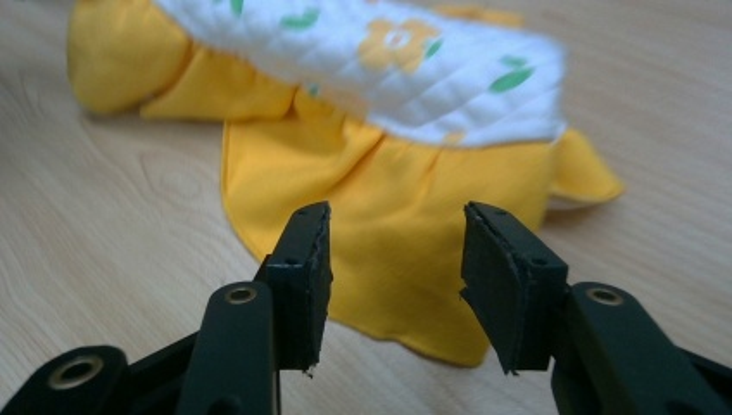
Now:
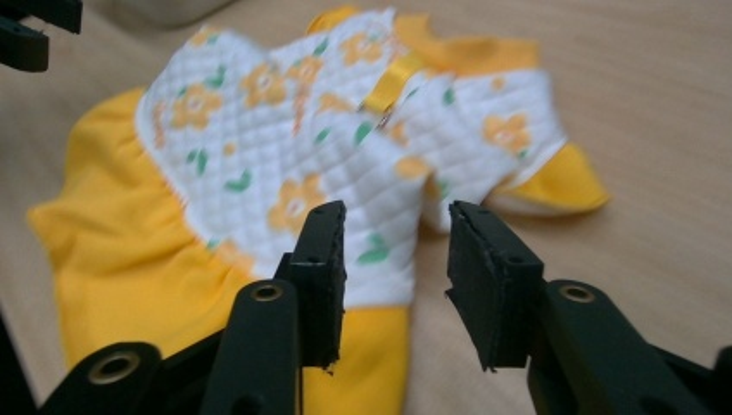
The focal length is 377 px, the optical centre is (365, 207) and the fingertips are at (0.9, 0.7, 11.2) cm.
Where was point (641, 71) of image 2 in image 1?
[610, 51]
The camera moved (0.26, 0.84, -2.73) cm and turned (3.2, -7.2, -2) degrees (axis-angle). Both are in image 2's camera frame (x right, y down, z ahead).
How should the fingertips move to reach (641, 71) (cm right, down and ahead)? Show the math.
In image 1: (610, 51)
Lens distortion: small
With the camera's turn undone = (610, 51) rotated by (-3.2, 7.2, 2) degrees = (683, 71)
Disparity in x = 683 - 641 = 42 px
Pixels from centre = 683 - 365 = 318 px
Depth = (focal length × move right - pixels from centre × move ahead) / disparity = (377 × 0.26 - 318 × (-2.73)) / 42 = (98.02 - (-868.14)) / 42 = 966.16 / 42 = 23.0 cm
Right of the camera ≈ 17.1 cm
Down from the camera ≈ -8.4 cm
From the fingertips = (right, down, depth) - fingertips = (17.1, -8.4, 23.0) - (0.9, 0.7, 11.2) = (16.2, -9.1, 11.8) cm
Would closing now pinch that exact spot? no
